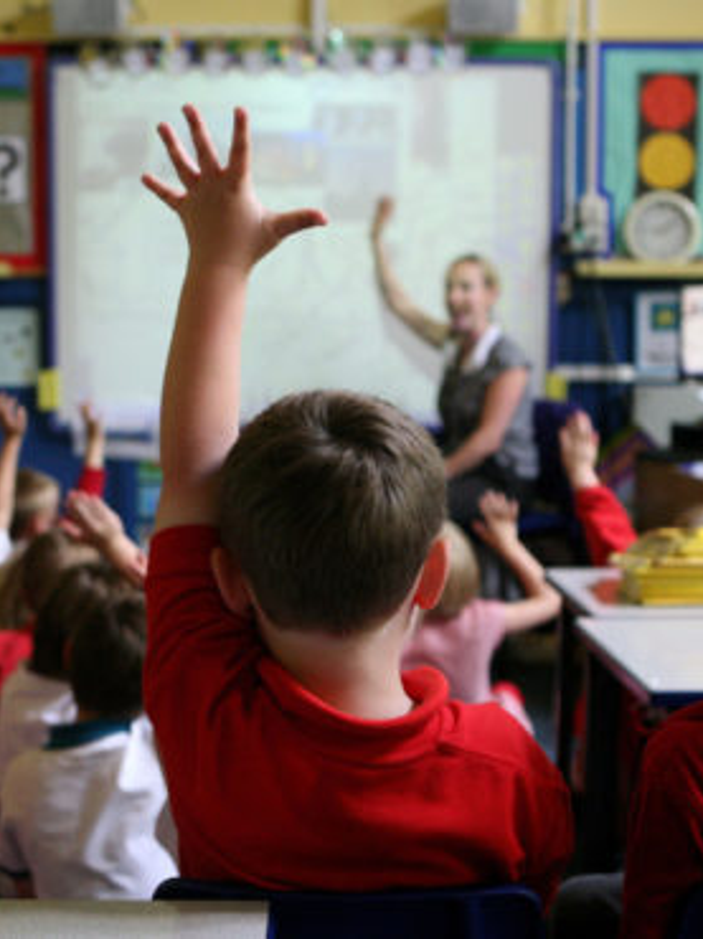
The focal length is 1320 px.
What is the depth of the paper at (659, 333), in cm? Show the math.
Edge pixels: (658, 290), (658, 377)
True span ≈ 33.5 cm
Span in the image = 377 - 290 = 87 px
Depth = focal length × true span / span in the image = 1320 × 33.5 / 87 = 508.3 cm
